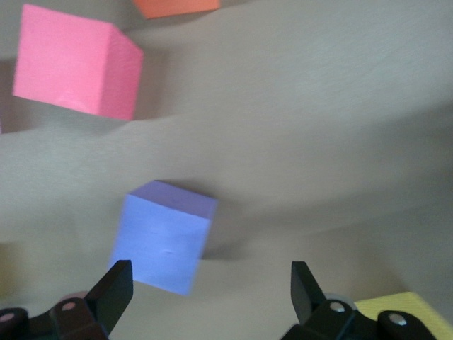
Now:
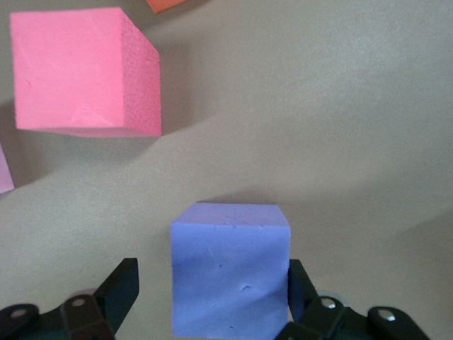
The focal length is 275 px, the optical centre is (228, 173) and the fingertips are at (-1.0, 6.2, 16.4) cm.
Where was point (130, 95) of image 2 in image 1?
[107, 90]
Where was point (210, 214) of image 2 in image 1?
[158, 194]
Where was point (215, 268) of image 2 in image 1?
[149, 233]
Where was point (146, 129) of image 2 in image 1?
[118, 116]
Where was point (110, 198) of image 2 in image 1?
[79, 160]
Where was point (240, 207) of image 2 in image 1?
[182, 193]
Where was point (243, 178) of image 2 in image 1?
[191, 170]
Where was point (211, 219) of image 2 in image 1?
[157, 198]
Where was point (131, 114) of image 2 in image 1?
[105, 105]
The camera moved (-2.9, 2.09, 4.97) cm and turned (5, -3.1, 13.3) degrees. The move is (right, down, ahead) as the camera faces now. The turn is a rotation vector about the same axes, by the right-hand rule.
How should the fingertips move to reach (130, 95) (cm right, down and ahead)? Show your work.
Same point in image 1: (107, 90)
Lens distortion: small
Without the rotation = (107, 90) rotated by (-5, 3.1, -13.3) degrees = (114, 144)
Disparity in y = 144 − 95 = 49 px
Pixels from centre = 144 − 173 = -29 px
Depth = (focal length × move down − pixels from centre × move ahead) ÷ disparity = (275 × 2.09 − (-29) × 4.97) ÷ 49 = (574.75 − (-144.13)) ÷ 49 = 718.88 ÷ 49 = 14.7 cm
Right of the camera = (x − centre x) × depth ÷ focal length = (130 − 228) × 14.7 ÷ 275 = -5.2 cm
Down from the camera = (y − centre y) × depth ÷ focal length = (95 − 173) × 14.7 ÷ 275 = -4.2 cm
Offset = (right, down, depth) − fingertips = (-5.2, -4.2, 14.7) − (-1.0, 6.2, 16.4) = (-4.2, -10.4, -1.7) cm
Would closing now pinch that exact spot? no
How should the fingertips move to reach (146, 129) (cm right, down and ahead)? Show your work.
Same point in image 1: (118, 116)
Lens distortion: small
Without the rotation = (118, 116) rotated by (-5, 3.1, -13.3) degrees = (129, 166)
Disparity in y = 166 − 129 = 37 px
Pixels from centre = 166 − 173 = -7 px
Depth = (focal length × move down − pixels from centre × move ahead) ÷ disparity = (275 × 2.09 − (-7) × 4.97) ÷ 37 = (574.75 − (-34.79)) ÷ 37 = 609.54 ÷ 37 = 16.5 cm
Right of the camera = (x − centre x) × depth ÷ focal length = (146 − 228) × 16.5 ÷ 275 = -4.9 cm
Down from the camera = (y − centre y) × depth ÷ focal length = (129 − 173) × 16.5 ÷ 275 = -2.6 cm
Offset = (right, down, depth) − fingertips = (-4.9, -2.6, 16.5) − (-1.0, 6.2, 16.4) = (-3.9, -8.8, 0.1) cm
Would closing now pinch that exact spot? no
